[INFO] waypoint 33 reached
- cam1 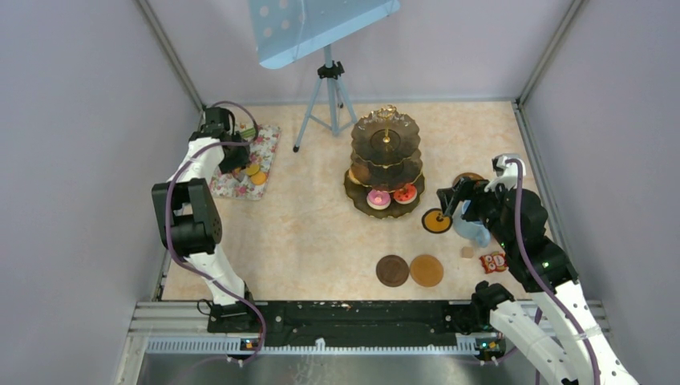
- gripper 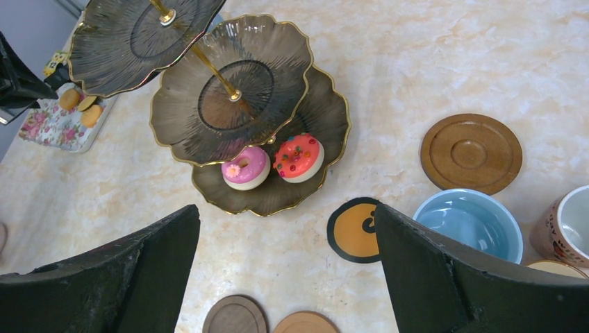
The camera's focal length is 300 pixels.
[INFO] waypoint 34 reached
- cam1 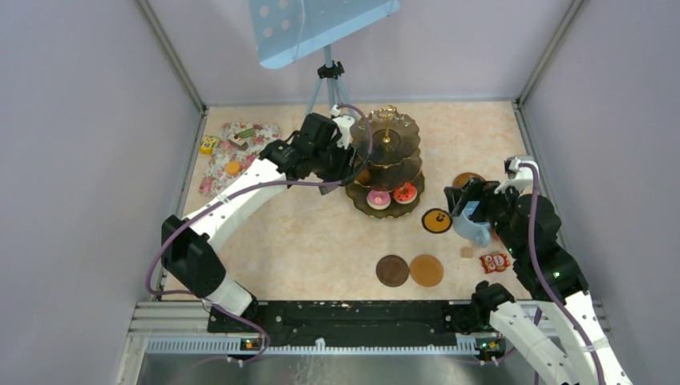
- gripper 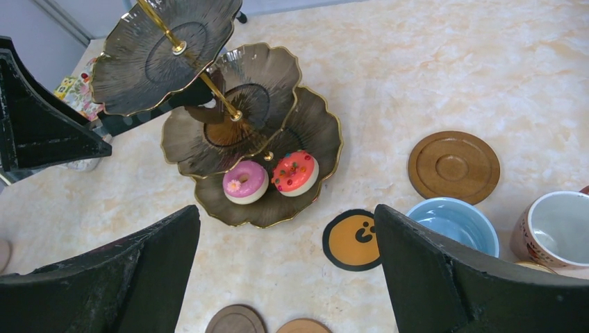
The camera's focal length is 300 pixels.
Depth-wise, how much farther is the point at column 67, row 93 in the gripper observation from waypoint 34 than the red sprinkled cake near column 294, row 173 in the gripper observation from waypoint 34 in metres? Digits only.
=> 0.304
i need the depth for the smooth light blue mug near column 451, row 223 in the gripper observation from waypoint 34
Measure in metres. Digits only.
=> 0.352
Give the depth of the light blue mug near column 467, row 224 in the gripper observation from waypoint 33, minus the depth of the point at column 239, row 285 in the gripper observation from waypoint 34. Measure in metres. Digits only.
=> -0.090
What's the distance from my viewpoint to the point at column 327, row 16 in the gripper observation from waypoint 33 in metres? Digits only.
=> 0.526
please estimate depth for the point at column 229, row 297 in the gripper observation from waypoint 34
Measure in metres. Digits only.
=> 0.415
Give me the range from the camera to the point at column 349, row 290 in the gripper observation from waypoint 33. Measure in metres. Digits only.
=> 0.355
